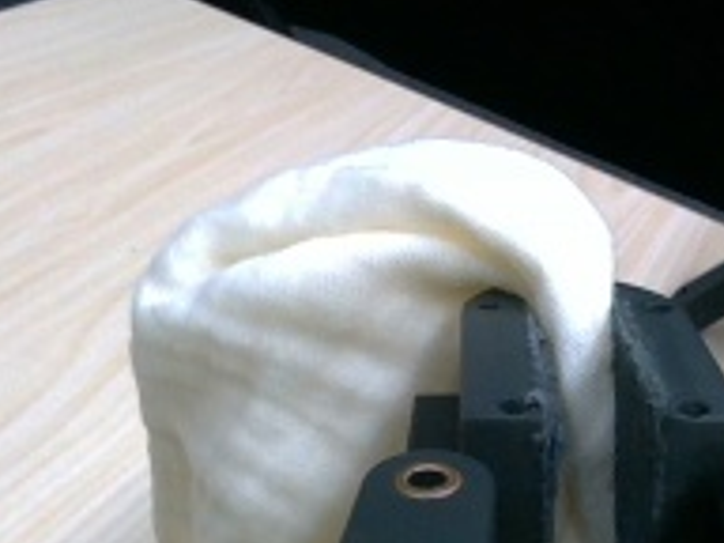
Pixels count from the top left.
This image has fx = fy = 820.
Query: Camera-to-cloth near (337, 318) range? In cm, please. A rough figure will do. Don't use digits.
Result: Eleven centimetres
Query: How far apart, point to point, are the cloth near (337, 318) and pixel (544, 360)? In cm, please. A rough figure will do. Don't use digits.
Result: Three centimetres
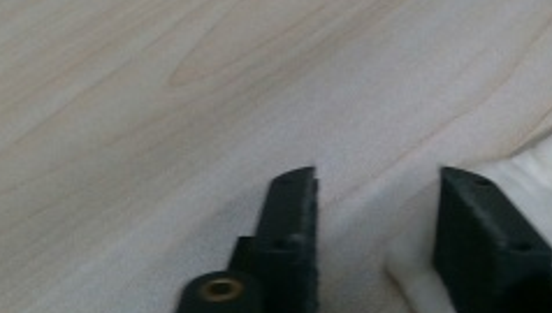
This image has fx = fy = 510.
Query: Camera-to-pixel (207, 281) range? In cm, please. A rough figure will do. Don't use digits.
Result: Seven centimetres
Query: How far apart, point to point, are pixel (263, 147) and pixel (207, 281)? In cm, please. A rough figure will do. Don't use digits.
Result: Six centimetres
